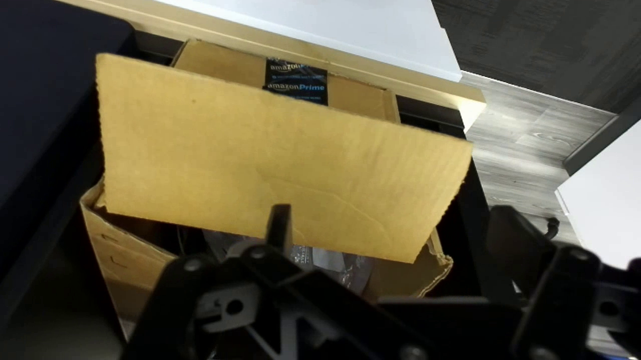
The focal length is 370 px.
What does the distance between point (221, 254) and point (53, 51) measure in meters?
0.24

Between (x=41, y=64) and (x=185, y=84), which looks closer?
(x=185, y=84)

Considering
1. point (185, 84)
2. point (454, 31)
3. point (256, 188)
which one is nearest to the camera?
point (185, 84)

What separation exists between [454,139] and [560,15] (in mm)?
1452

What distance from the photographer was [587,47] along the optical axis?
4.637 ft

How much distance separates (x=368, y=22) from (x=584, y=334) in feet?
1.82

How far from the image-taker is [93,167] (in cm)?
30.0

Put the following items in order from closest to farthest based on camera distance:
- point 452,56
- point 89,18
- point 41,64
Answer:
point 41,64, point 89,18, point 452,56

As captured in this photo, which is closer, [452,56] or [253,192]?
[253,192]

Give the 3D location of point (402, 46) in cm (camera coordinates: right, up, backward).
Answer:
(11.6, 19.7, -53.5)

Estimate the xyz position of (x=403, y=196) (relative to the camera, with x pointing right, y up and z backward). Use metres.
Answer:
(0.055, -0.010, -0.251)

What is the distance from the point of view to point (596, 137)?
71.51 inches

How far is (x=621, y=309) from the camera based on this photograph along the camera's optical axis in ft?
0.37

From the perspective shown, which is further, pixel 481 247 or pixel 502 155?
pixel 502 155

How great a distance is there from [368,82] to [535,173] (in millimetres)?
1876

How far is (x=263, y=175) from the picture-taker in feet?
0.78

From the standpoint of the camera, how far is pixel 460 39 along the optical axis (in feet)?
4.61

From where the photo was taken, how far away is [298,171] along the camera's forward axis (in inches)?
9.28

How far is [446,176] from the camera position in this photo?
242 millimetres

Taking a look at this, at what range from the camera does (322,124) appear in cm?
21.8

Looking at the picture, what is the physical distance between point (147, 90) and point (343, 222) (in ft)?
0.49

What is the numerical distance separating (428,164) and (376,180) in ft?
0.12

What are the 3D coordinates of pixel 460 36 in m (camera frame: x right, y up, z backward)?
(0.523, 0.554, -1.397)
